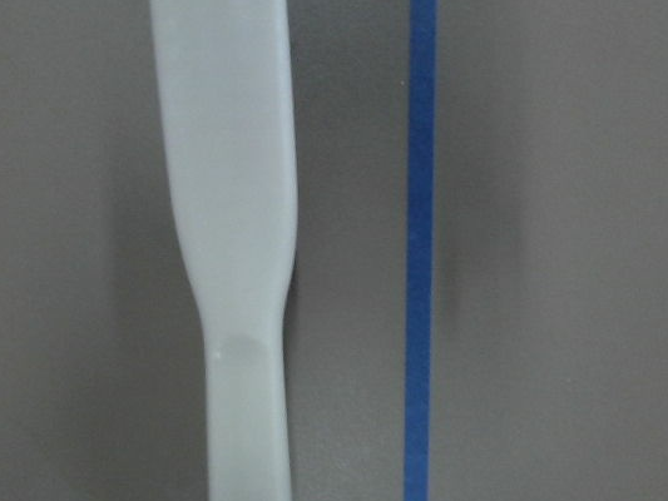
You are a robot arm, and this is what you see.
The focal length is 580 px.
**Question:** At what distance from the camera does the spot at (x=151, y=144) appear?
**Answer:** Close to 22 centimeters.

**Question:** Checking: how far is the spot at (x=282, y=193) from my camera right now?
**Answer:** About 17 centimeters from the camera.

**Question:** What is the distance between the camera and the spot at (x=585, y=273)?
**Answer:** The depth is 24 centimeters.

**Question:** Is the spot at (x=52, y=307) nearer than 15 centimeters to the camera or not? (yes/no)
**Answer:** no

